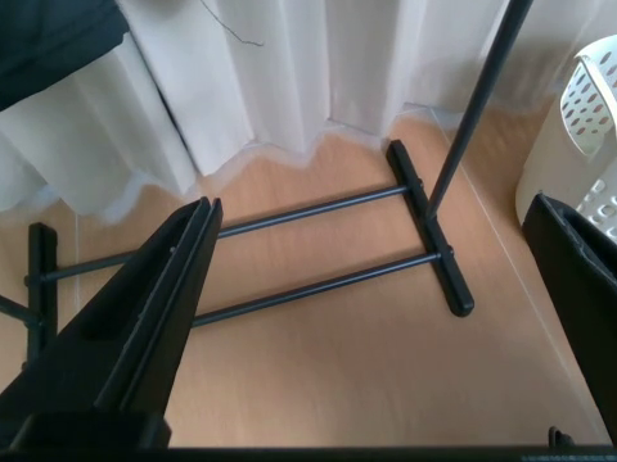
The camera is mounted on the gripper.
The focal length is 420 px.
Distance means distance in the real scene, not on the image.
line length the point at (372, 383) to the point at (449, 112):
67.8 centimeters
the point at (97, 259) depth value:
89.5 centimeters
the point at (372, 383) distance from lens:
74.8 centimeters
